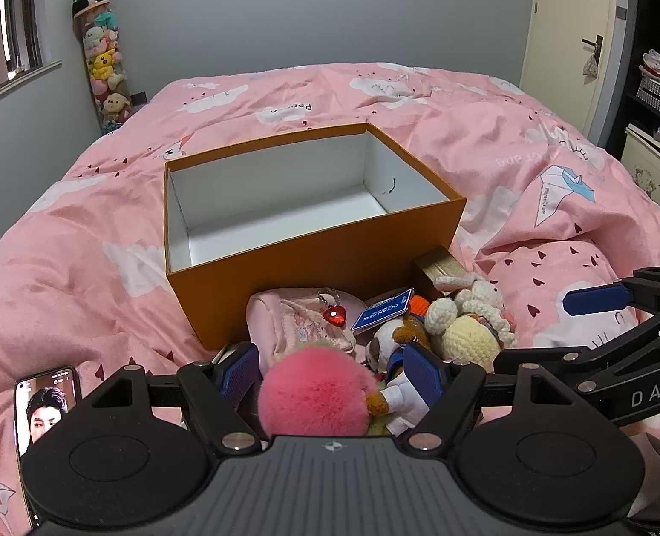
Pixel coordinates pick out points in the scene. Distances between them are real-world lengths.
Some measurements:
Q: How far are the point at (x=114, y=92) and the point at (x=557, y=315) from each other?
A: 2.43 m
Q: Identify whichever of the point at (x=561, y=162) and the point at (x=114, y=92) lies farther from the camera.
A: the point at (x=114, y=92)
Q: Could you estimate how far the point at (x=159, y=70) is from the camera?
A: 1.65 m
Q: Check whether the distance from the camera to the point at (x=263, y=30) is below 0.7 m.
A: no
Q: What is the depth value of the point at (x=557, y=315)?
A: 0.23 m
Q: Looking at this photo, what's the depth of the point at (x=319, y=512)?
A: 0.04 m
